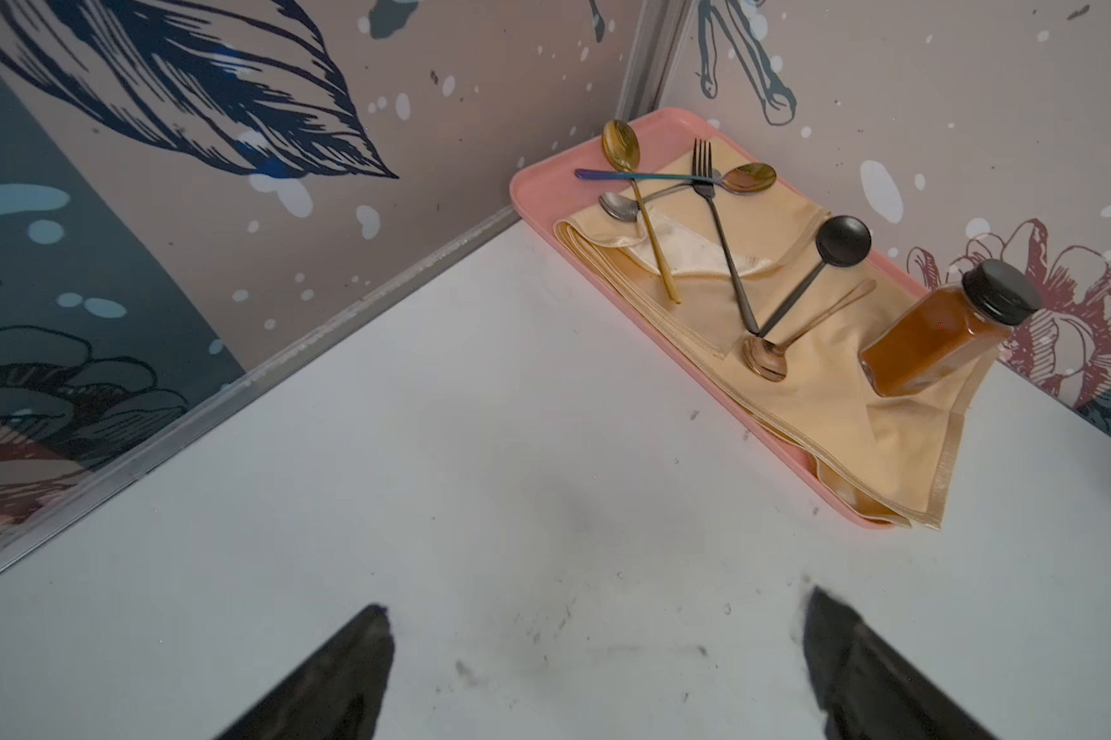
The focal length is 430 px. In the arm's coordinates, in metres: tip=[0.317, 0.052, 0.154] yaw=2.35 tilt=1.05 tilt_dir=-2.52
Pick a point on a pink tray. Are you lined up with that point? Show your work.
Pink tray: pixel (548, 193)
Spot straight below the gripper: (525, 646)
Gap right in the picture ≈ -0.008 m (measured parallel to the ground, though from here the point appears right of the landing spot)
Gap up in the picture ≈ 0.318 m
Picture right, in the arm's axes = (cos(yaw), sin(yaw)) = (cos(2.35), sin(2.35)) = (-0.703, 0.711)
Picture up, in the arm's axes = (-sin(yaw), cos(yaw)) = (-0.711, -0.703)
Move = gap right · picture right + gap up · picture up = -0.008 · (-0.703, 0.711) + 0.318 · (-0.711, -0.703) = (-0.220, -0.229) m
New position = tip + move = (0.317, 0.052) + (-0.220, -0.229) = (0.097, -0.177) m
Distance to move = √((-0.220)² + (-0.229)²) = 0.318 m
Lined up (within 0.02 m)? 0.318 ≥ 0.02, so no
